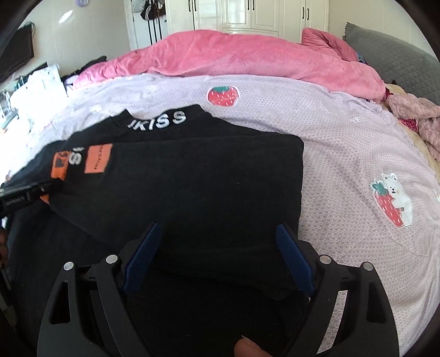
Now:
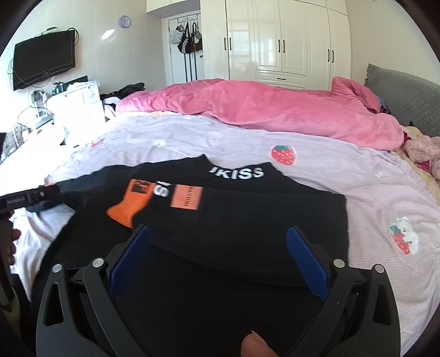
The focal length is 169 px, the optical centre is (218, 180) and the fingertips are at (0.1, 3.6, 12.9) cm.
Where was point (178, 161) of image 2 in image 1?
[101, 123]
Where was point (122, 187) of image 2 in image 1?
[50, 164]
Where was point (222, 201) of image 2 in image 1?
[127, 156]
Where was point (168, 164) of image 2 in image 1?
[92, 128]
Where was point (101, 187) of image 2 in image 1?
[37, 169]
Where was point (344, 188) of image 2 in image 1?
[303, 129]
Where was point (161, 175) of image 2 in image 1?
[83, 142]
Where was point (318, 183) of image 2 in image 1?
[264, 123]
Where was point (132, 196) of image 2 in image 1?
[56, 172]
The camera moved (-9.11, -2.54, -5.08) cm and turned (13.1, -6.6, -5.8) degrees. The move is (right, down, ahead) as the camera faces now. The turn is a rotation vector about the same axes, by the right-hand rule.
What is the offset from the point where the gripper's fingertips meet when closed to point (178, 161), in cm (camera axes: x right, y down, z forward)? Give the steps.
Same point in image 1: (101, 123)
Lens distortion: too large to triangulate
Depth by eye ≈ 32.1 cm
Right of the camera ≈ -7.8 cm
Down from the camera ≈ -3.7 cm
From the fingertips = (right, down, depth) - fingertips = (-7.8, -3.7, 32.1) - (0.1, 3.6, 12.9) = (-7.9, -7.3, 19.2) cm
Would closing now pinch that exact spot? no
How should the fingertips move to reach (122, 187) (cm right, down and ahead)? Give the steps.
Same point in image 1: (50, 164)
Lens distortion: too large to triangulate
Depth by eye ≈ 26.4 cm
Right of the camera ≈ -17.0 cm
Down from the camera ≈ 1.2 cm
From the fingertips = (right, down, depth) - fingertips = (-17.0, 1.2, 26.4) - (0.1, 3.6, 12.9) = (-17.1, -2.4, 13.5) cm
Would closing now pinch that exact spot? no
